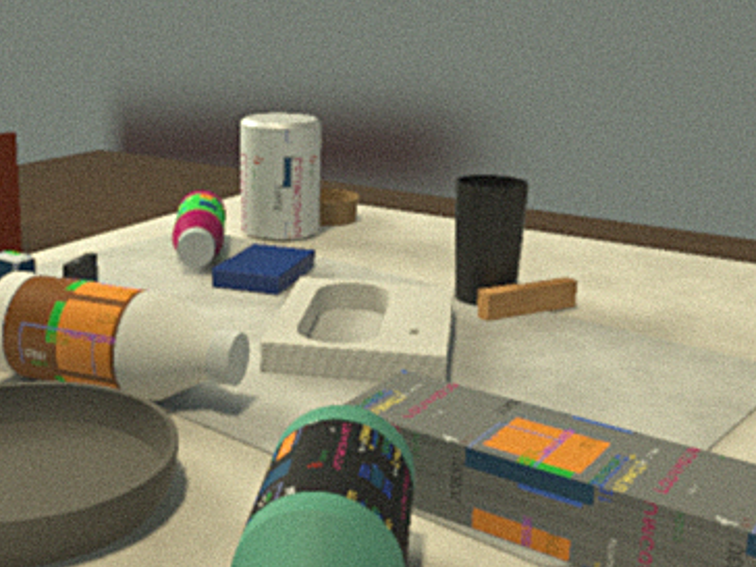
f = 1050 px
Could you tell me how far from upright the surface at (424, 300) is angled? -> 90 deg
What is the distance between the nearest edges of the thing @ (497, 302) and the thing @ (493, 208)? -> 0.9cm
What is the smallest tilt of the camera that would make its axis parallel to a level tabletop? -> 17 deg
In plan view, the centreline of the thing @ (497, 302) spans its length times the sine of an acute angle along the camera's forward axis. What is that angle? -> 32 deg
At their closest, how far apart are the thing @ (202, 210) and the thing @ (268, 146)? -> 1.9cm
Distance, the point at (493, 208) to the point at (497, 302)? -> 6.7cm
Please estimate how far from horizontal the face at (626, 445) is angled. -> 0 deg
